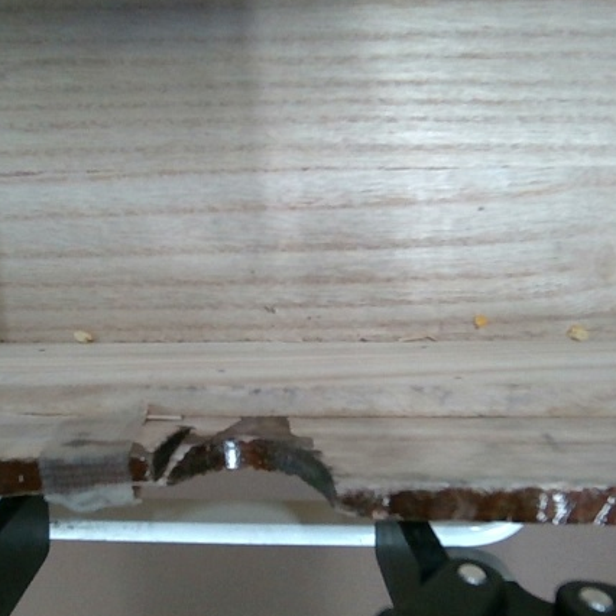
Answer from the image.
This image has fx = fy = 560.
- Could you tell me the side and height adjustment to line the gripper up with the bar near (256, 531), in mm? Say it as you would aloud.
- Right fourteen millimetres; down twenty-five millimetres.
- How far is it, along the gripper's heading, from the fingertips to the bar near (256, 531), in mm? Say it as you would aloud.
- Thirty-three millimetres.
